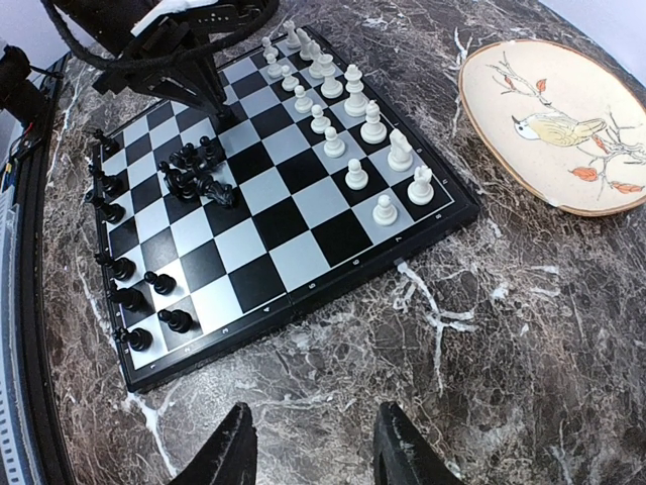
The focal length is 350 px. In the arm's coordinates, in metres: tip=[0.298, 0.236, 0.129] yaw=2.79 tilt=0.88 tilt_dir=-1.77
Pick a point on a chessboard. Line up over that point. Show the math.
Chessboard: at (299, 239)
Where the gripper would land: (348, 403)
Offset right in the picture ≈ -0.030 m
Offset up in the picture ≈ 0.107 m
Picture right, in the arm's axes = (cos(yaw), sin(yaw)) = (cos(2.79), sin(2.79)) = (-0.939, 0.344)
Picture up, in the arm's axes = (-sin(yaw), cos(yaw)) = (-0.344, -0.939)
Move = offset right × picture right + offset up × picture up = -0.030 × (-0.939, 0.344) + 0.107 × (-0.344, -0.939) = (-0.009, -0.111) m
New position = tip + move = (0.298, 0.236) + (-0.009, -0.111) = (0.289, 0.125) m
Distance to move = √((-0.009)² + (-0.111)²) = 0.111 m
Already lined up (within 0.02 m)? 0.111 ≥ 0.02, so no
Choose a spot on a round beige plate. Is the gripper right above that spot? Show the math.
Round beige plate: at (557, 118)
Where the gripper would land: (348, 403)
Offset right in the picture ≈ 0.196 m
Offset up in the picture ≈ 0.205 m
Picture right, in the arm's axes = (cos(yaw), sin(yaw)) = (cos(2.79), sin(2.79)) = (-0.939, 0.344)
Picture up, in the arm's axes = (-sin(yaw), cos(yaw)) = (-0.344, -0.939)
Move = offset right × picture right + offset up × picture up = 0.196 × (-0.939, 0.344) + 0.205 × (-0.344, -0.939) = (-0.255, -0.125) m
New position = tip + move = (0.298, 0.236) + (-0.255, -0.125) = (0.043, 0.111) m
Distance to move = √((-0.255)² + (-0.125)²) = 0.284 m
Lined up (within 0.02 m)? 0.284 ≥ 0.02, so no
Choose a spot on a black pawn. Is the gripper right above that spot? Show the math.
Black pawn: at (165, 283)
Where the gripper would land: (348, 403)
Offset right in the picture ≈ -0.128 m
Offset up in the picture ≈ 0.079 m
Picture right, in the arm's axes = (cos(yaw), sin(yaw)) = (cos(2.79), sin(2.79)) = (-0.939, 0.344)
Picture up, in the arm's axes = (-sin(yaw), cos(yaw)) = (-0.344, -0.939)
Move = offset right × picture right + offset up × picture up = -0.128 × (-0.939, 0.344) + 0.079 × (-0.344, -0.939) = (0.093, -0.118) m
New position = tip + move = (0.298, 0.236) + (0.093, -0.118) = (0.391, 0.118) m
Distance to move = √(0.093² + (-0.118)²) = 0.150 m
Lined up (within 0.02 m)? 0.150 ≥ 0.02, so no
